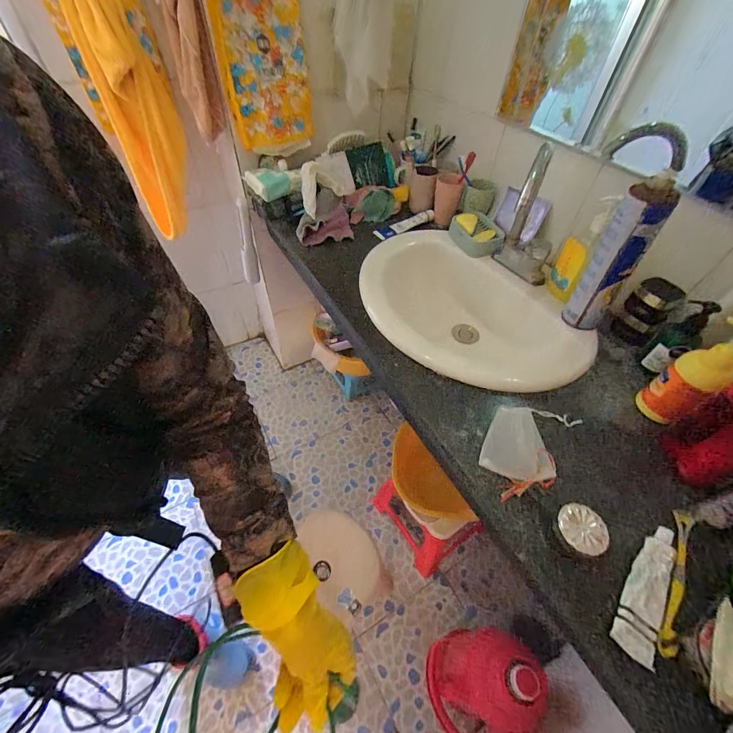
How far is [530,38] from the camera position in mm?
801

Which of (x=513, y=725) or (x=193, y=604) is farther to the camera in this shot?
(x=193, y=604)

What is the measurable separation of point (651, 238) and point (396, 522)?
0.965 metres

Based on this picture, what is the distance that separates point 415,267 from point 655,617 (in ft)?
2.360

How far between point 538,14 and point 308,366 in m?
1.220

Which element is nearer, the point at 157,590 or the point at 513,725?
the point at 513,725

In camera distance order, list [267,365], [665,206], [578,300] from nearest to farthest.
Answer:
[665,206] < [578,300] < [267,365]

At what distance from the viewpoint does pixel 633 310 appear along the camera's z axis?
59.5cm

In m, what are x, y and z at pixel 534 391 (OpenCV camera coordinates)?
(0.275, 0.041, 0.555)

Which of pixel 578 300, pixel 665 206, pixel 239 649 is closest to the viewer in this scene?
pixel 665 206

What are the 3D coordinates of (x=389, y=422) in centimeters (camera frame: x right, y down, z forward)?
(8.8, 21.7, 131.8)

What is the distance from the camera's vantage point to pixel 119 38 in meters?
0.720

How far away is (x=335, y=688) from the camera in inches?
13.53

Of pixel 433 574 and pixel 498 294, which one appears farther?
pixel 433 574

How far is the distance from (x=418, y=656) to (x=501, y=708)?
1.007ft

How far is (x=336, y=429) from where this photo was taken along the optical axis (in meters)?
1.301

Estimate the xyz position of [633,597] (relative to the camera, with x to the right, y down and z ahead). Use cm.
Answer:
(28.8, 25.0, 36.8)

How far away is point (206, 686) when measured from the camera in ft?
2.717

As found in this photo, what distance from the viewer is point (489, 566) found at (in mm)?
1011

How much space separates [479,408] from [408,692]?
81.0 cm

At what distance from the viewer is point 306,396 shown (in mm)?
1383

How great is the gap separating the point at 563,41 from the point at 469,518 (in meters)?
0.938

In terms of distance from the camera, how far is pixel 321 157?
85.0 cm
